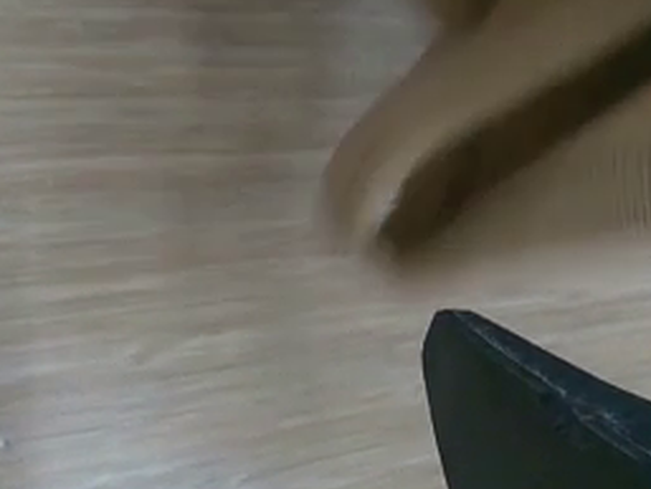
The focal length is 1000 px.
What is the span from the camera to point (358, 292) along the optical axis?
0.366m

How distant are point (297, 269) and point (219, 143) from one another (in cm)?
5.2

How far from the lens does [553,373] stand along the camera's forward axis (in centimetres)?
12.5

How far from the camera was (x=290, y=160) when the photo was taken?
1.189ft

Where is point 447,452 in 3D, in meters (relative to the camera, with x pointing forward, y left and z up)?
(0.150, -0.017, -0.030)

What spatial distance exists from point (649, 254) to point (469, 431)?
34.0cm

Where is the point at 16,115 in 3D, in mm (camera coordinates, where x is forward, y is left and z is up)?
(307, 99, 41)

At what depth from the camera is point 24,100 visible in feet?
1.015

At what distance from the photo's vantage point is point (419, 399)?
0.371m

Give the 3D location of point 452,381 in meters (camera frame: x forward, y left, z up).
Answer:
(0.148, -0.017, -0.019)

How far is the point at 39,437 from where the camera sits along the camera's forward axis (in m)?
0.290

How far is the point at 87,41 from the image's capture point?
327 millimetres

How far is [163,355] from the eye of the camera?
1.045 ft

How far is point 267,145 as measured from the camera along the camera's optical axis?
35.8cm

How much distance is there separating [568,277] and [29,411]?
234 millimetres

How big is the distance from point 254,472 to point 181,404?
34mm
